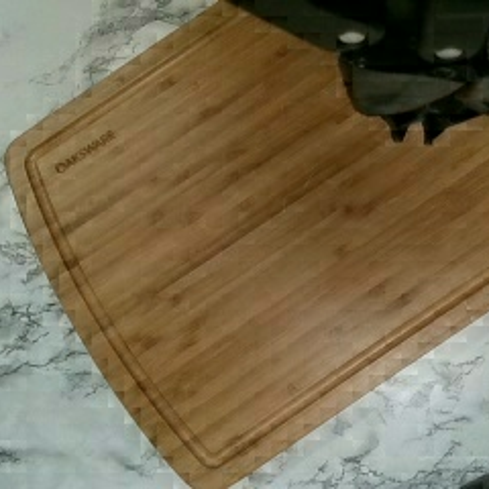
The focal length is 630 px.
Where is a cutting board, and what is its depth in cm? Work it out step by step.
Position in the image: (276, 249)
Opposite edges: (175, 33), (400, 365)
Size in pixels = √((400 - 175)² + (365 - 33)²) = 401 px
Physical size ≈ 28.5 cm
Depth = focal length × physical size / size in pixels = 630 × 28.5 / 401 = 44.8 cm
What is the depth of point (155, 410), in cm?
42.9
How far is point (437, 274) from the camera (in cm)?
42.2
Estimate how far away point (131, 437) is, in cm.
43.5
